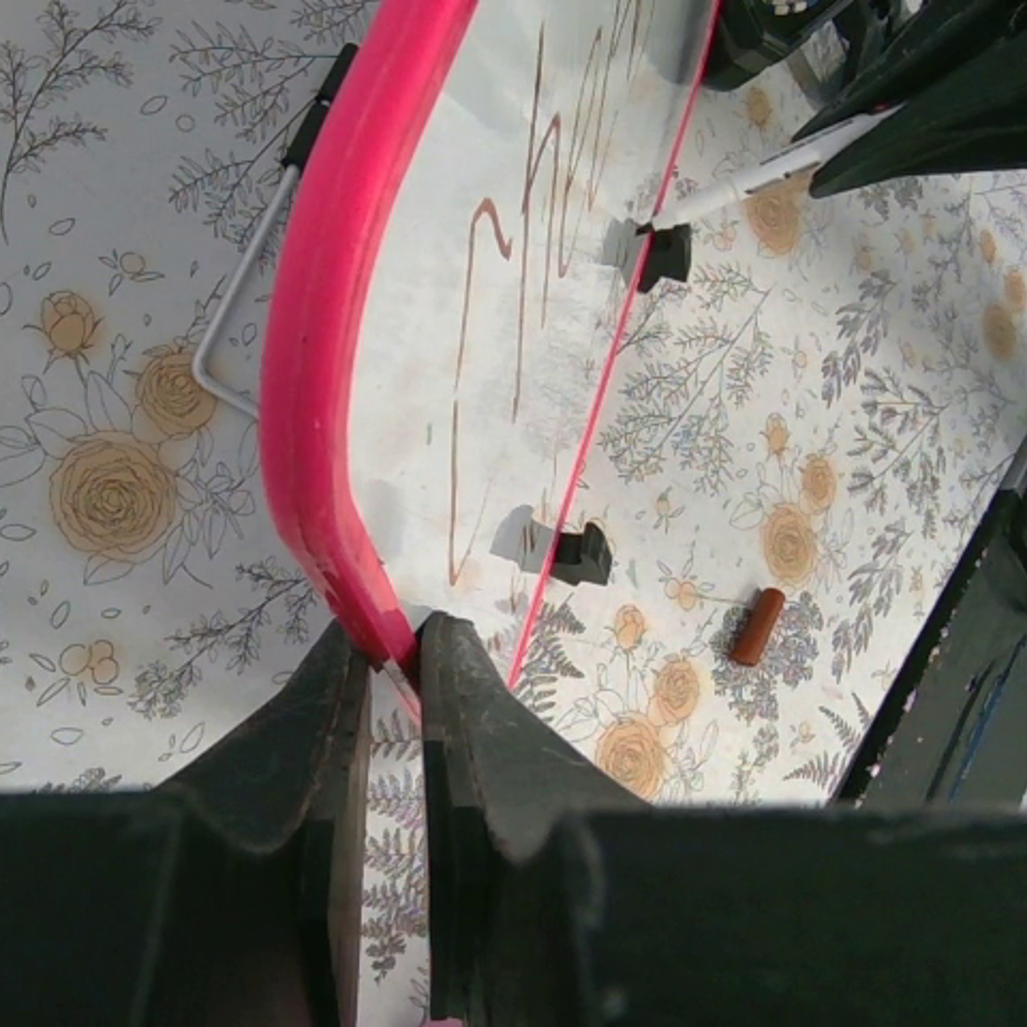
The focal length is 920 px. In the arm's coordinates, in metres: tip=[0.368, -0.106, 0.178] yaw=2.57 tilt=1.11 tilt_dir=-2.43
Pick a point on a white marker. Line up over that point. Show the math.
White marker: pixel (820, 148)
Spot straight below the gripper: (152, 650)
Gap right in the image ≈ 0.182 m
Gap up in the image ≈ 0.167 m
Image right, in the arm's axes = (cos(yaw), sin(yaw)) = (cos(2.57), sin(2.57)) = (-0.841, 0.541)
Image up, in the arm's axes = (-sin(yaw), cos(yaw)) = (-0.541, -0.841)
Move = gap right × image right + gap up × image up = 0.182 × (-0.841, 0.541) + 0.167 × (-0.541, -0.841) = (-0.243, -0.042) m
Target = tip + move = (0.368, -0.106) + (-0.243, -0.042) = (0.125, -0.148) m
Distance to move = √((-0.243)² + (-0.042)²) = 0.247 m
Lined up to begin with (within 0.02 m)? 0.247 ≥ 0.02, so no
